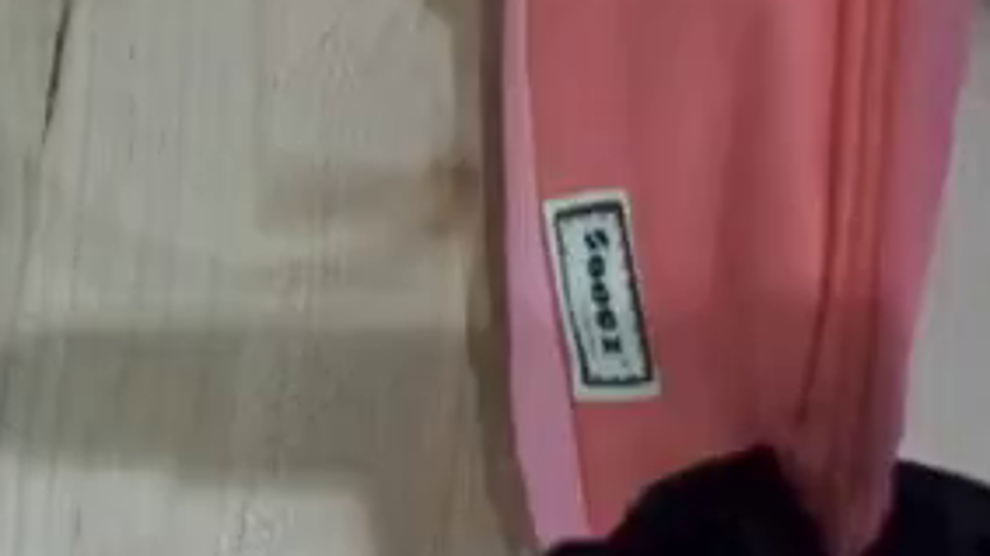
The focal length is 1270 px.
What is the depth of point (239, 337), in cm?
26.6
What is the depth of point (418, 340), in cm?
27.1
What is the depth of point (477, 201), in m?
0.28
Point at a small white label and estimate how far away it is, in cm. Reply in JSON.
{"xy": [585, 222], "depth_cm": 21.5}
